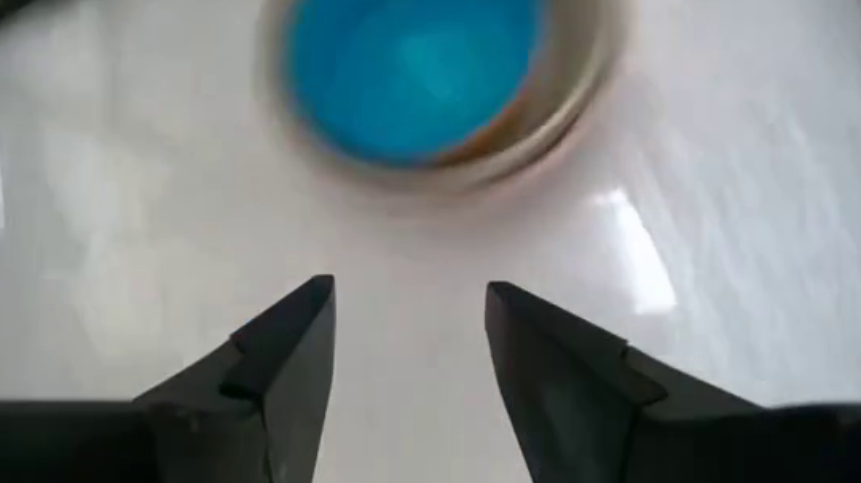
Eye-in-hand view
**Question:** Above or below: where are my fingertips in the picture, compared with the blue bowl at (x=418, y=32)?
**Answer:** Below

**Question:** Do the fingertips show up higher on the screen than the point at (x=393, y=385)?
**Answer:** Yes

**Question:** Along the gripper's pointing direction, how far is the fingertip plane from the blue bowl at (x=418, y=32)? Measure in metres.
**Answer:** 0.216 metres

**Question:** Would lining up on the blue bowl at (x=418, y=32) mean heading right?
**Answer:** Yes

